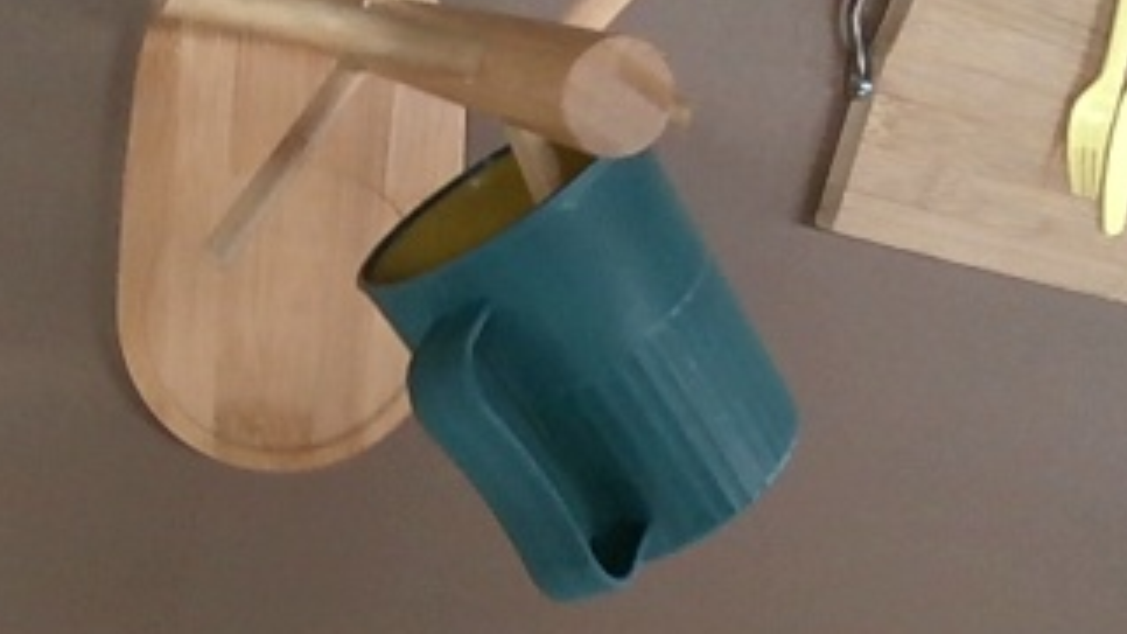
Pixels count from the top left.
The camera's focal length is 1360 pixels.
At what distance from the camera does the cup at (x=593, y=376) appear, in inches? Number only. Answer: 12.4
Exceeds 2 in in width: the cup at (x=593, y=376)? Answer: Yes.
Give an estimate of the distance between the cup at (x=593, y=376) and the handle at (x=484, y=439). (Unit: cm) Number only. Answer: 2.9
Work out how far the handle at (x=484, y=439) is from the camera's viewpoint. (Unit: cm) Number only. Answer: 31.1
